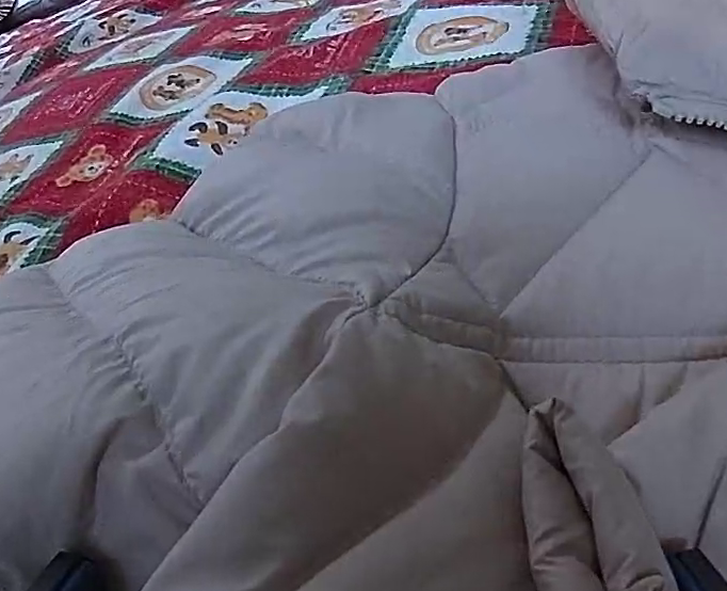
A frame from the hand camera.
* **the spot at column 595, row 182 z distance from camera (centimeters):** 15.0
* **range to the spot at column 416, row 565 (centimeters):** 8.2
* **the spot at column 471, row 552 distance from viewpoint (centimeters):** 8.5
